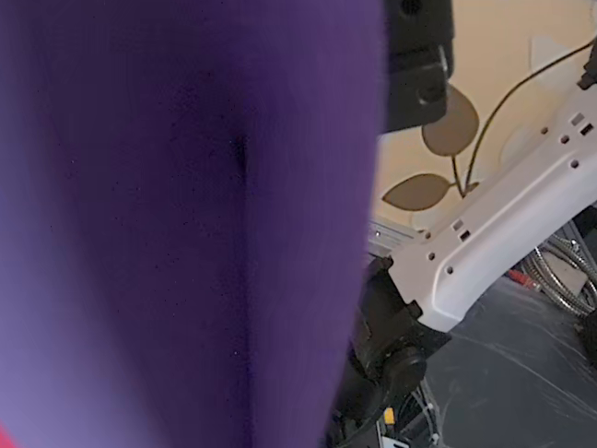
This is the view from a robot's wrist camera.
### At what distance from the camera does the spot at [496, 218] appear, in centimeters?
approx. 46.9 cm

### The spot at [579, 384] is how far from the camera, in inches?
approx. 31.3 in

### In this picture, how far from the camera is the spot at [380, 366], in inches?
approx. 20.3 in

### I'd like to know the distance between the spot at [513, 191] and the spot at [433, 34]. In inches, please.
approx. 11.0 in

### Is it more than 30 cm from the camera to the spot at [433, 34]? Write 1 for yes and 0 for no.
0

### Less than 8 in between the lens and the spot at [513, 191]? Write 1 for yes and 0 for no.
0

